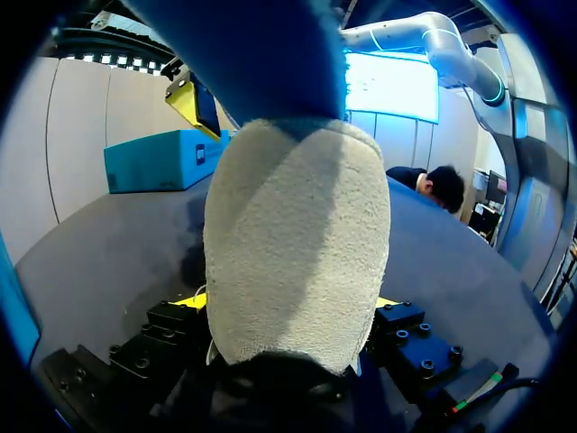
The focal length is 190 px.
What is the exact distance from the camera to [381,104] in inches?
51.32

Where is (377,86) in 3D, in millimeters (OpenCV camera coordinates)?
(808, -1206, 1250)

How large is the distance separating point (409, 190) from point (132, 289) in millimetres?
661

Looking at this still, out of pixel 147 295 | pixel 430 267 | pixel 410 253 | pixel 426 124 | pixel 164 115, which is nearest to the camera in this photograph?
pixel 147 295

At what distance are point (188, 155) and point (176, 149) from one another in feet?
0.152

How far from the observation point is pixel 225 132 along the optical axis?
623 millimetres

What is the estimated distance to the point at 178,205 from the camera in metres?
0.311

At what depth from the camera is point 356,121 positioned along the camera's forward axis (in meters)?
1.877

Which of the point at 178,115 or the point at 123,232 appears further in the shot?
the point at 178,115

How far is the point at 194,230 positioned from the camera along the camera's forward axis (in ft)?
0.771

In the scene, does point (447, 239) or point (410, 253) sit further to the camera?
point (447, 239)

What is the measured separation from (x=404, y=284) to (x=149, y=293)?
239 millimetres

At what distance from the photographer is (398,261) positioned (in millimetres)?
189

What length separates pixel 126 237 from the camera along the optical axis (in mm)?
199

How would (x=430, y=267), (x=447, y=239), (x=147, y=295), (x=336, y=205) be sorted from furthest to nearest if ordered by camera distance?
1. (x=447, y=239)
2. (x=430, y=267)
3. (x=147, y=295)
4. (x=336, y=205)

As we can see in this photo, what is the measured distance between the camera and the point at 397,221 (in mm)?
290

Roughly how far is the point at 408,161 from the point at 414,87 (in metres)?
0.927

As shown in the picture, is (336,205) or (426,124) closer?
(336,205)

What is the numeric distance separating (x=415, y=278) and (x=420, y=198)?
15.43 inches

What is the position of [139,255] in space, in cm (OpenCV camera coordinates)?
(-17.3, 4.1, 17.1)

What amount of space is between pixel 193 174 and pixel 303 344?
0.474 metres

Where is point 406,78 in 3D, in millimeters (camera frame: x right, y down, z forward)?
(1007, -1208, 1028)

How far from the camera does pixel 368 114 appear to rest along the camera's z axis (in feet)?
5.866
